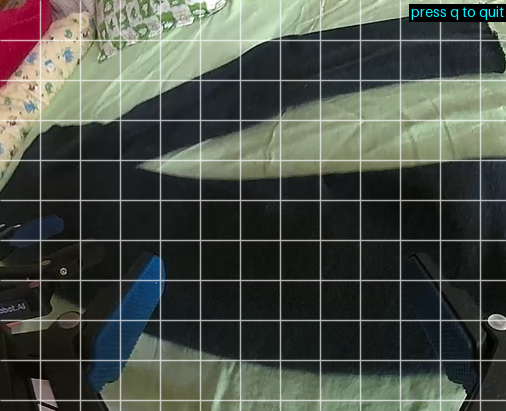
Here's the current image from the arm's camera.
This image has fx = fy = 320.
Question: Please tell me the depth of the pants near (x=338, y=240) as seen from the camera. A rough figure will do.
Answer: 18 centimeters

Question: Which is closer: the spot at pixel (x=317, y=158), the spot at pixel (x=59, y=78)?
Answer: The spot at pixel (x=317, y=158)

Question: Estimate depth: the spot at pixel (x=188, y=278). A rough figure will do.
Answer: 22 centimeters

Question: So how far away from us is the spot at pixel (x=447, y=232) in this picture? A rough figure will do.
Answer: 15 centimeters

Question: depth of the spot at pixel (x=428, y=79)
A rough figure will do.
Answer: 21 centimeters

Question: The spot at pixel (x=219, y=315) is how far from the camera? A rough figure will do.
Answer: 20 centimeters

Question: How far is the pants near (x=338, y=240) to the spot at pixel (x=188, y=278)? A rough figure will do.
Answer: 11 centimeters

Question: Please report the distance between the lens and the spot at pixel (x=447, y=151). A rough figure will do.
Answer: 17 centimeters

